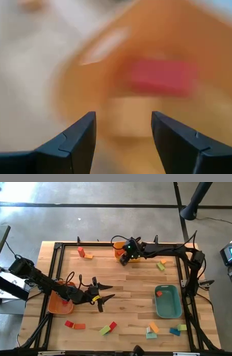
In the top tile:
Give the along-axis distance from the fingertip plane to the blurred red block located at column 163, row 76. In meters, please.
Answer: 0.060m
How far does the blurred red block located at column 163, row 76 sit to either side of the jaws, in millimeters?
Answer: right by 41mm
